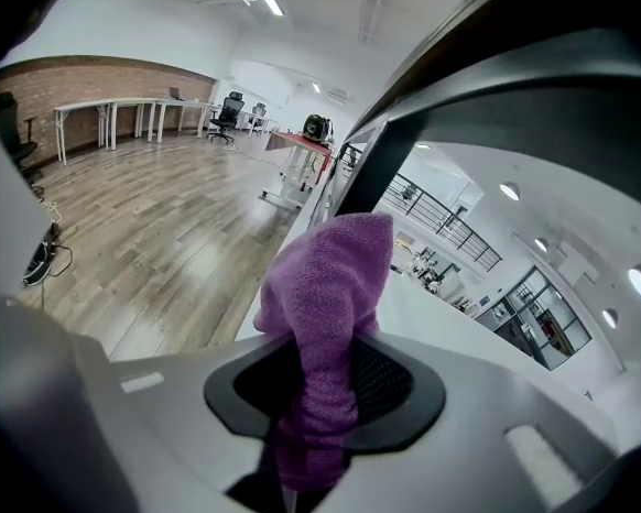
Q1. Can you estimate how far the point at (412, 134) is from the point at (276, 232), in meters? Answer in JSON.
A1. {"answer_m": 1.47}

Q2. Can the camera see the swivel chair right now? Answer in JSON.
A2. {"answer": true}

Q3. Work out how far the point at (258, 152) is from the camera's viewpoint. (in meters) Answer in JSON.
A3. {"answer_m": 3.44}

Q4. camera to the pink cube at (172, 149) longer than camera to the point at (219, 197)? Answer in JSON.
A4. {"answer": null}

